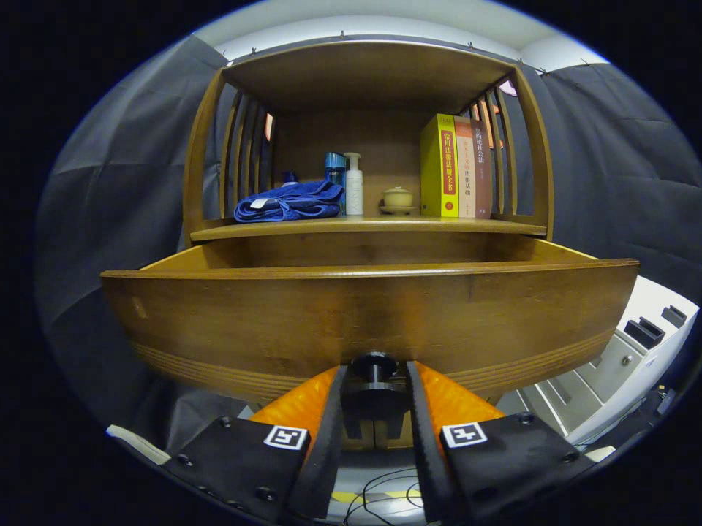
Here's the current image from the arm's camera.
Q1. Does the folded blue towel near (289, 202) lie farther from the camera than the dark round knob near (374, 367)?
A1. yes

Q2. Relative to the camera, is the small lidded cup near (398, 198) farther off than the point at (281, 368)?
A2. yes

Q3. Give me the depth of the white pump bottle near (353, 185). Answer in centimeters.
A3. 57.5

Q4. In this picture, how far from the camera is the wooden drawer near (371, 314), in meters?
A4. 0.124

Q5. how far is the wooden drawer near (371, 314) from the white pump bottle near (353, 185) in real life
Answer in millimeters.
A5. 518

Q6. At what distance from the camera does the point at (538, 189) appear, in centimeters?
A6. 27.7

